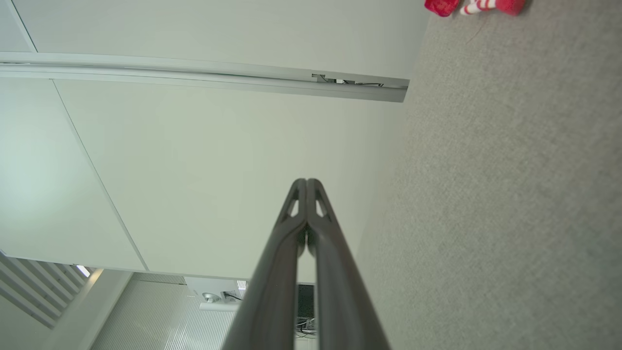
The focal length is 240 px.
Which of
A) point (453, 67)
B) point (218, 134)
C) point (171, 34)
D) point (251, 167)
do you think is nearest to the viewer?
point (453, 67)

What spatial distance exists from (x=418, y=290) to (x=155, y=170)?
2.883 feet

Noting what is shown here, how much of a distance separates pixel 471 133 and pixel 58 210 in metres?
1.416

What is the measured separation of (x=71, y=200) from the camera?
2.990 ft

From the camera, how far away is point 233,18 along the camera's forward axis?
1.811 feet

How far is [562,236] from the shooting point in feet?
0.394

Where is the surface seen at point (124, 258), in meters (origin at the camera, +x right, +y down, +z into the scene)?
(-0.906, 0.433, 1.131)

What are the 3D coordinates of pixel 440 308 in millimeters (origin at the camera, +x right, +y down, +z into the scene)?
(122, 130, 218)

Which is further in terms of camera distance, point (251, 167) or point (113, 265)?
point (113, 265)

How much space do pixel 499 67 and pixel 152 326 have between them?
2.524 meters

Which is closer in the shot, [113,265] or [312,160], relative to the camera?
[312,160]

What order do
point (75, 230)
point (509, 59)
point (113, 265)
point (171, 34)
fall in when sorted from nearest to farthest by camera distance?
point (509, 59)
point (171, 34)
point (75, 230)
point (113, 265)

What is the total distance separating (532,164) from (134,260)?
148.0cm

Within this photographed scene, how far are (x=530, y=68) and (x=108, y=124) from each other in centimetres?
96.0

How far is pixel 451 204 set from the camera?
0.700 ft

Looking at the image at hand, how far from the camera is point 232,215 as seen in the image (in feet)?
3.106

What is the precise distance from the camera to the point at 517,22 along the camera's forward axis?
0.156 metres

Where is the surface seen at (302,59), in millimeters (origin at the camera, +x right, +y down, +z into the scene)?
(-17, -282, 602)

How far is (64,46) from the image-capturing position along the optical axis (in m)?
0.591

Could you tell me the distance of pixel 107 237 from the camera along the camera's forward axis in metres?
1.041

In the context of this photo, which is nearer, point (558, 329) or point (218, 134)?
point (558, 329)

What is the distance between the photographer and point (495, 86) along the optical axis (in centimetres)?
17.3

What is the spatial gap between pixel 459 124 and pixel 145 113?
2.631 ft
